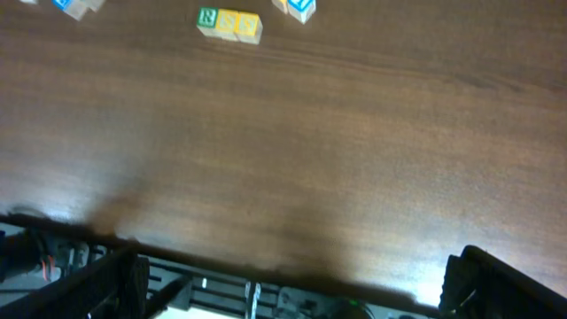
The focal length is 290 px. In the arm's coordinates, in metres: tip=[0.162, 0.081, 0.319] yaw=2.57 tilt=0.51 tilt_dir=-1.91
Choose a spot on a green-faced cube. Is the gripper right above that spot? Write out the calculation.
Green-faced cube: at (207, 17)
Spot straight below the gripper: (310, 197)
Offset right in the image ≈ -0.149 m
Offset up in the image ≈ 0.265 m
Image right, in the arm's axes = (cos(yaw), sin(yaw)) = (cos(2.57), sin(2.57)) = (-0.841, 0.541)
Image up, in the arm's axes = (-sin(yaw), cos(yaw)) = (-0.541, -0.841)
Move = offset right × image right + offset up × image up = -0.149 × (-0.841, 0.541) + 0.265 × (-0.541, -0.841) = (-0.018, -0.303) m
New position = tip + move = (0.162, 0.081) + (-0.018, -0.303) = (0.144, -0.222) m
Length of the move = √((-0.018)² + (-0.303)²) = 0.304 m
Lined up (within 0.02 m)? 0.304 ≥ 0.02, so no
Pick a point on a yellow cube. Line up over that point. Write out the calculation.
Yellow cube: at (249, 23)
Spot straight below the gripper: (310, 197)
Offset right in the image ≈ -0.086 m
Offset up in the image ≈ 0.252 m
Image right, in the arm's axes = (cos(yaw), sin(yaw)) = (cos(2.57), sin(2.57)) = (-0.841, 0.541)
Image up, in the arm's axes = (-sin(yaw), cos(yaw)) = (-0.541, -0.841)
Move = offset right × image right + offset up × image up = -0.086 × (-0.841, 0.541) + 0.252 × (-0.541, -0.841) = (-0.064, -0.258) m
New position = tip + move = (0.162, 0.081) + (-0.064, -0.258) = (0.098, -0.177) m
Length of the move = √((-0.064)² + (-0.258)²) = 0.266 m
Lined up to begin with (within 0.02 m)? 0.266 ≥ 0.02, so no
